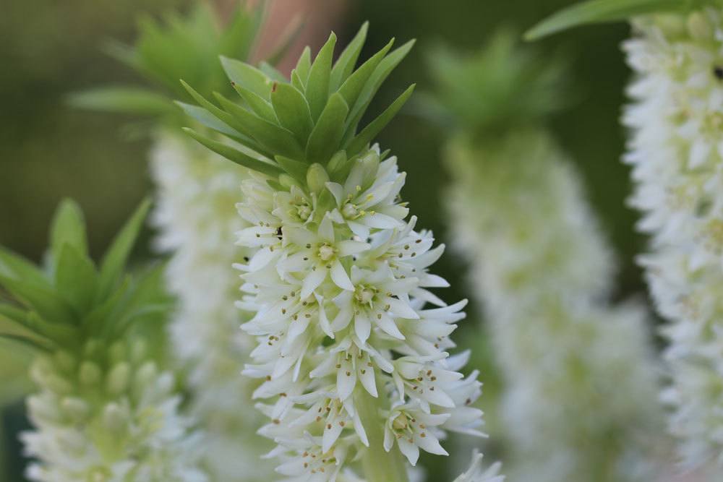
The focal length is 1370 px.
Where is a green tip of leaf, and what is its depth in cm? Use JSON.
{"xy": [120, 252], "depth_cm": 51.2}
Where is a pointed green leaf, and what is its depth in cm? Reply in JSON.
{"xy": [121, 100], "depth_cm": 63.3}
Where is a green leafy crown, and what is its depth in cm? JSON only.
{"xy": [298, 110], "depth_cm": 42.7}
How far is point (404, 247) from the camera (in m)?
0.437
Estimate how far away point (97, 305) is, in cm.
50.2
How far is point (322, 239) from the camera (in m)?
0.433
